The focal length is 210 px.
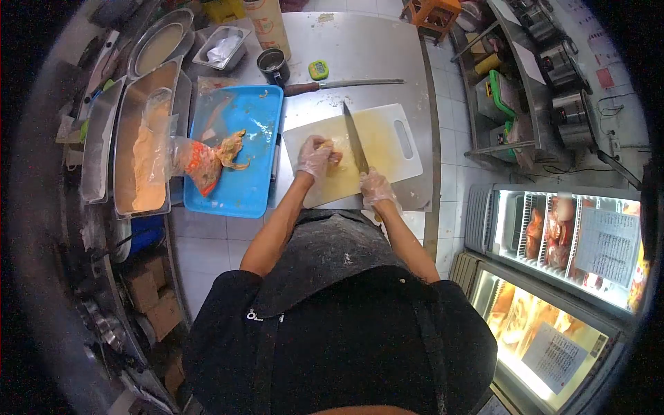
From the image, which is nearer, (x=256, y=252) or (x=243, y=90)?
(x=256, y=252)

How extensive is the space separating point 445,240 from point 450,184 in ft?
1.49

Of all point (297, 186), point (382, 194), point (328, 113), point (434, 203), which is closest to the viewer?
point (297, 186)

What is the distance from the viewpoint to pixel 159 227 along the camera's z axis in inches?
44.06

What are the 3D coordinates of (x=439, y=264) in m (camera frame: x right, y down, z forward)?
(0.863, 0.428, 1.576)

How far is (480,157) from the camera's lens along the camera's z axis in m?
1.29

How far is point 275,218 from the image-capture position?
439 millimetres

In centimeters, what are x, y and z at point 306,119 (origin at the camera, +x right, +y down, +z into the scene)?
(-9.0, -28.7, 60.9)

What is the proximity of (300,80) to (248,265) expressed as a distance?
0.57m

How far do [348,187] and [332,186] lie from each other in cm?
4.5

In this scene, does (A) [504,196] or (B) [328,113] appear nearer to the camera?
(B) [328,113]

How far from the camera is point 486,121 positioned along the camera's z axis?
47.81 inches

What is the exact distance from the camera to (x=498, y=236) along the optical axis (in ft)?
3.85

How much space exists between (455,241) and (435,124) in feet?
3.06

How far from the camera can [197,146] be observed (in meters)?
0.49

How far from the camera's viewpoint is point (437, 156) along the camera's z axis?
4.606 feet

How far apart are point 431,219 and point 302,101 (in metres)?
1.28

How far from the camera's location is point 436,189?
1.46 m

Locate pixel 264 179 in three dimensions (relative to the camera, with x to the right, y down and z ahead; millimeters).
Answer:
(-213, -99, 607)

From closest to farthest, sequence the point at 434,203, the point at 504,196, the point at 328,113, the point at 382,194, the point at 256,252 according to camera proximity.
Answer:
the point at 256,252 → the point at 382,194 → the point at 328,113 → the point at 504,196 → the point at 434,203

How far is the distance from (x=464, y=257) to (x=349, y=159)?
4.436ft

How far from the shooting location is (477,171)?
4.363 ft
